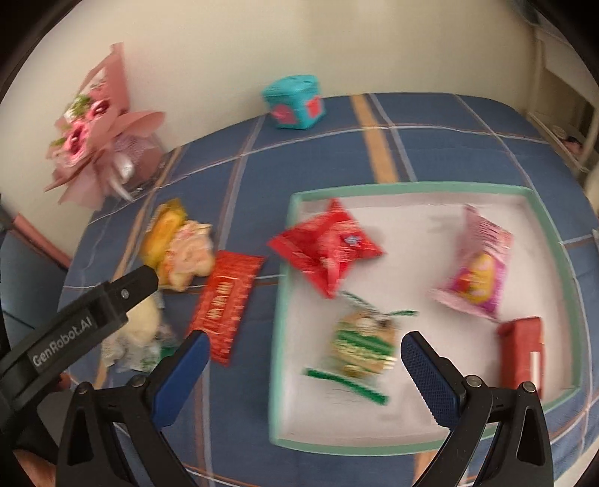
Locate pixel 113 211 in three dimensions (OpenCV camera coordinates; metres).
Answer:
(-0.508, -0.141, 0.447)

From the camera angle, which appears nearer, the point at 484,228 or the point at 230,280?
the point at 484,228

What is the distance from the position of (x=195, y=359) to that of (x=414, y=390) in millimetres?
158

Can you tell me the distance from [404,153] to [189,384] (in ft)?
1.068

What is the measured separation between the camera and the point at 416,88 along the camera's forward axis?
33.8 centimetres

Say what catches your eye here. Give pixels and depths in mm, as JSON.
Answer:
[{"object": "mint-rimmed white tray", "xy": [412, 186], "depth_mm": 205}, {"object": "green-striped snack packet", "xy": [361, 343], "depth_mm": 155}]

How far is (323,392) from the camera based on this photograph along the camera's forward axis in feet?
0.541

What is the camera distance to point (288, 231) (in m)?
0.188

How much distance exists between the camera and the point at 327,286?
17.5 centimetres

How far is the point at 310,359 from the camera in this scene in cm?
18.0

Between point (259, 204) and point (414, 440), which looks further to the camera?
point (259, 204)

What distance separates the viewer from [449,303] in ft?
0.492

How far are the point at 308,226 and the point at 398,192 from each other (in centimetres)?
10.9

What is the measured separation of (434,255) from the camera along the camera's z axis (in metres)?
0.192

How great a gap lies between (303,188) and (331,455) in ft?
0.919

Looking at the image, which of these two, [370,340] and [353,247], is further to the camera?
[353,247]

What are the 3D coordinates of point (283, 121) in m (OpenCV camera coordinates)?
(-0.035, -0.248, 0.343)

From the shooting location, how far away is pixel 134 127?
0.266 m
